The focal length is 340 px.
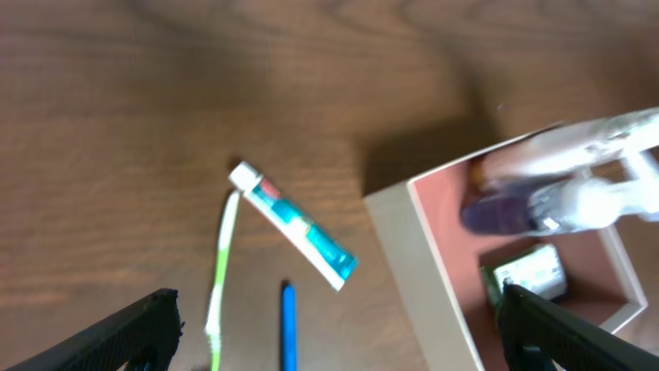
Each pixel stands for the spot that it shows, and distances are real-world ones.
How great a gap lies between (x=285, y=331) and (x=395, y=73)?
0.29m

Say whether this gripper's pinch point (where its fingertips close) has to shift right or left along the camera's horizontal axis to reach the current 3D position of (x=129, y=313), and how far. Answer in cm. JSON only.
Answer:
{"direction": "left", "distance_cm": 4.6}

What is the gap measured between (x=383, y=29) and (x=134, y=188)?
12.35 inches

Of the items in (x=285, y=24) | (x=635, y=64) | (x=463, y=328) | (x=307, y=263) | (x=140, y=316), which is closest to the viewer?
(x=140, y=316)

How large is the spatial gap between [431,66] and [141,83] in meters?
0.31

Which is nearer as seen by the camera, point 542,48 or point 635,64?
point 542,48

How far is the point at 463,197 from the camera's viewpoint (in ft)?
1.24

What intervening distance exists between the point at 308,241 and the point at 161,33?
0.787 ft

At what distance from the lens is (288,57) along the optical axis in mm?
348

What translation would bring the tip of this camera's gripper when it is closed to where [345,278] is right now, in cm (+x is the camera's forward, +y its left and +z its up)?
(22.0, -1.3, -5.3)

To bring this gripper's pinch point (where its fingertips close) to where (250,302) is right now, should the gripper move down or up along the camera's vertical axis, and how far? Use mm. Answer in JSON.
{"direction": "down", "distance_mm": 68}

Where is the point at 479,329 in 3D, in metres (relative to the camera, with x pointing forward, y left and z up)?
(0.350, -0.155, -0.151)

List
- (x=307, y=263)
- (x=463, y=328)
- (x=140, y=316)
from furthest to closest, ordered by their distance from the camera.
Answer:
1. (x=307, y=263)
2. (x=463, y=328)
3. (x=140, y=316)

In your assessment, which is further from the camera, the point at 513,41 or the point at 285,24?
the point at 513,41

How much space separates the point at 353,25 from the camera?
37.9cm

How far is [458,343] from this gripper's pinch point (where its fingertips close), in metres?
0.21

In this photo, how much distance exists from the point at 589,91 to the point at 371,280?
1.418 feet

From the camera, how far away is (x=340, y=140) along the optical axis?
0.35m

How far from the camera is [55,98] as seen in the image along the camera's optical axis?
0.910ft

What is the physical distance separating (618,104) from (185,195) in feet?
1.98

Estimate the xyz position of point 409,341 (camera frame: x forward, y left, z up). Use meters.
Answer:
(0.329, -0.076, -0.153)

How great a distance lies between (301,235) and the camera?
0.30 m

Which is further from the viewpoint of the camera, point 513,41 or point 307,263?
point 513,41

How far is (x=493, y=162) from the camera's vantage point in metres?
0.34

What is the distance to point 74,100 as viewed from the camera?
0.28 m

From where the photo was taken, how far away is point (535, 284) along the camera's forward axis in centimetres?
35.2

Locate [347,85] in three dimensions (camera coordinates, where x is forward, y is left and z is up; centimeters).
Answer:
(36.2, -1.6, 11.0)
